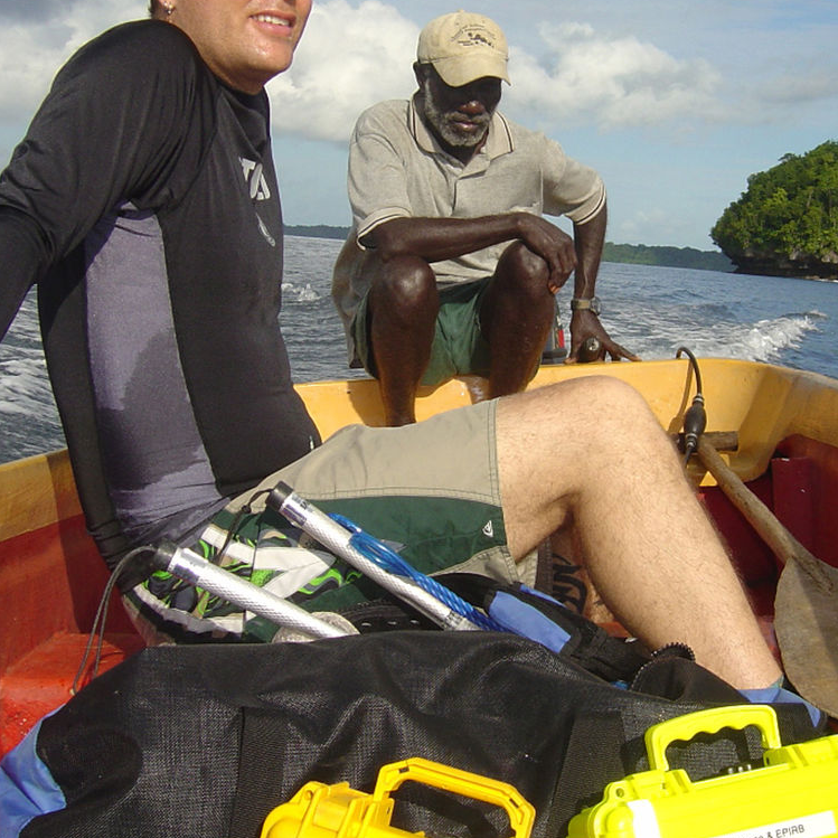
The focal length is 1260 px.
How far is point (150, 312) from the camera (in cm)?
144.3
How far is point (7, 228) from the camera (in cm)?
123.1
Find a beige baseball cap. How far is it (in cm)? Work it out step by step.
Pixel: (464, 48)
Opposite edges: (417, 39), (508, 56)
Apparent span = √((508 − 417)² + (56 − 39)²) = 93 px
Real span ≈ 18.9 cm
Distance = focal length × real span ÷ apparent span = 1260 × 18.9 ÷ 93 = 256.1 cm
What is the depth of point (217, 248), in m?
1.473
